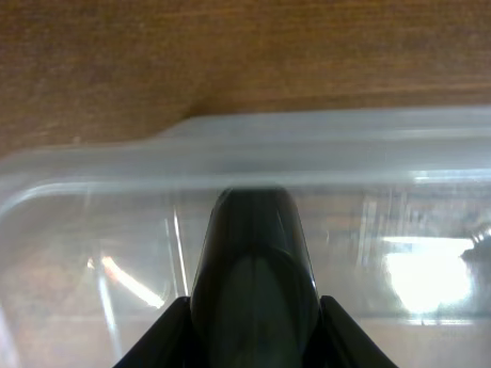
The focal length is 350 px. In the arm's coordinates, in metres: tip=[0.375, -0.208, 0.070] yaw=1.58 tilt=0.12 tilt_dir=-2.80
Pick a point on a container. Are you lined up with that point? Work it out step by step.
Container: pixel (446, 193)
Where the gripper would land: (264, 210)
Error right in the picture ≈ 0.084 m
Error up in the picture ≈ 0.011 m
Picture right, in the arm's axes = (cos(yaw), sin(yaw)) = (cos(1.58), sin(1.58)) = (-0.009, 1.000)
Picture up, in the arm's axes = (-sin(yaw), cos(yaw)) = (-1.000, -0.009)
Move = error right * picture right + error up * picture up = 0.084 * (-0.009, 1.000) + 0.011 * (-1.000, -0.009) = (-0.012, 0.084) m
Target = tip + move = (0.375, -0.208) + (-0.012, 0.084) = (0.363, -0.124) m
Length of the move = sqrt((-0.012)^2 + 0.084^2) = 0.085 m
Lined up (within 0.02 m)? 0.085 >= 0.02, so no
